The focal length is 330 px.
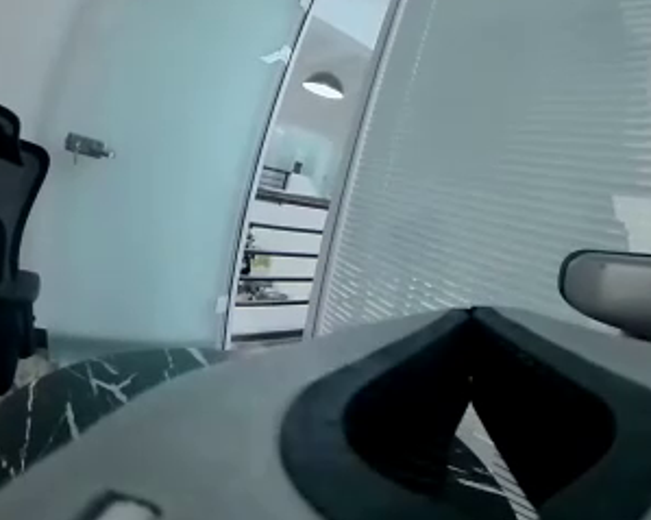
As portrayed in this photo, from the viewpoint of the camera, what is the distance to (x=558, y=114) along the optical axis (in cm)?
49.2

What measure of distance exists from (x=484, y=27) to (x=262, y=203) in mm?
1839

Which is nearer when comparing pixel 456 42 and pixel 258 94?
pixel 456 42

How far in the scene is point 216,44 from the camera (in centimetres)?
154.7

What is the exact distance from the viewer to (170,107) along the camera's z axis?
1.578 meters

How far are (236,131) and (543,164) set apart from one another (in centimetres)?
162.1

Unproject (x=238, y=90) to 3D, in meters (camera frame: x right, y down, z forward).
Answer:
(-0.513, -0.845, 1.690)

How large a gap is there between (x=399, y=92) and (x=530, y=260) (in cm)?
65.1

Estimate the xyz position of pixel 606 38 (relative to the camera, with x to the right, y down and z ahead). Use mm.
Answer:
(531, -427, 382)

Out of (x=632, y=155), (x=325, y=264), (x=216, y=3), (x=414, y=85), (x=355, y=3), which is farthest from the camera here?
(x=355, y=3)

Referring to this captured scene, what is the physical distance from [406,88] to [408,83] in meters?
0.015

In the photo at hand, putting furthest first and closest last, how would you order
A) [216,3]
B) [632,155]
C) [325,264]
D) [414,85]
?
[216,3], [325,264], [414,85], [632,155]

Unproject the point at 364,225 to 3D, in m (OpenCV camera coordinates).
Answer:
(0.110, -0.099, 0.988)

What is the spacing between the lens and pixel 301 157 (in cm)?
326.4

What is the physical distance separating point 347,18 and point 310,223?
1.488 m

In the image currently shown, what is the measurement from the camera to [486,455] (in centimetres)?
61.7

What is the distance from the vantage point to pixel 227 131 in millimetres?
1754

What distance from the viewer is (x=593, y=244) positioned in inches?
17.87

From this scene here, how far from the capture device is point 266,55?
1681 mm

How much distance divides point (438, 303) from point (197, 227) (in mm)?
1461

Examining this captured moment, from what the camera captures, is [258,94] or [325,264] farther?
[258,94]

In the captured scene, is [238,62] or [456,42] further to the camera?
[238,62]

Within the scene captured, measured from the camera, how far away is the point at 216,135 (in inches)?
68.37
